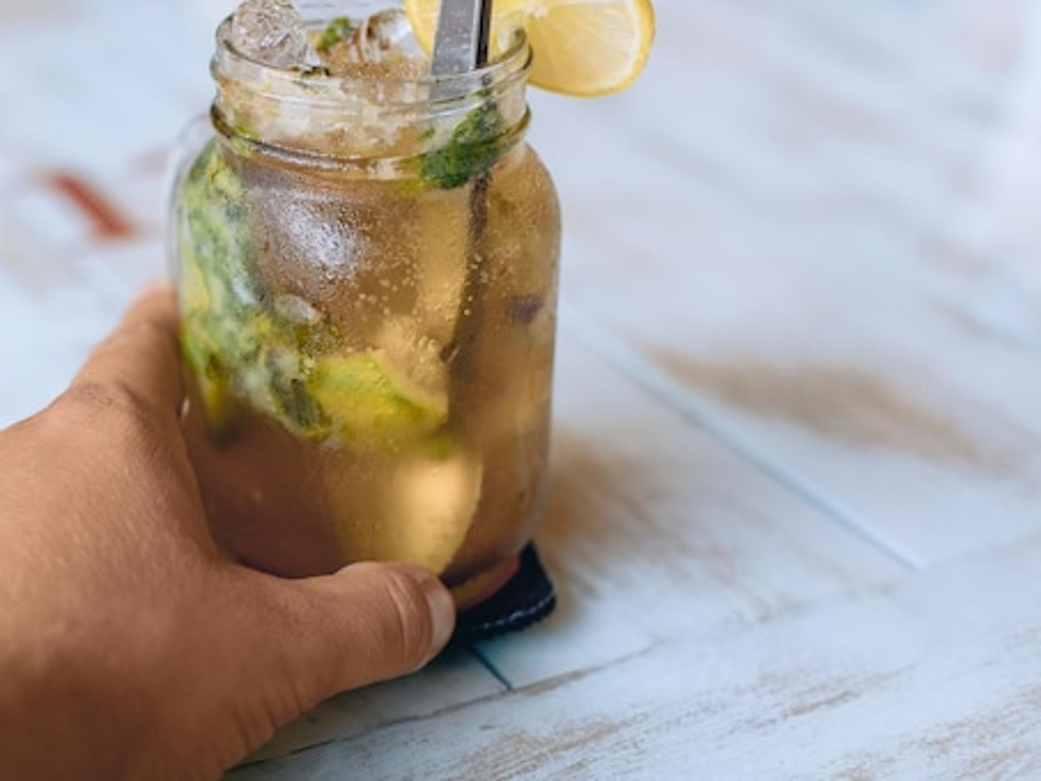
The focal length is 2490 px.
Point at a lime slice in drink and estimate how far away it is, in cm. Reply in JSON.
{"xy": [373, 400], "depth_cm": 53.9}
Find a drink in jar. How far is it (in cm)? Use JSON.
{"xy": [366, 297], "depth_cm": 53.3}
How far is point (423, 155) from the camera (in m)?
0.53
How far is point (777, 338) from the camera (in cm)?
72.9
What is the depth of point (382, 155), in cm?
53.0
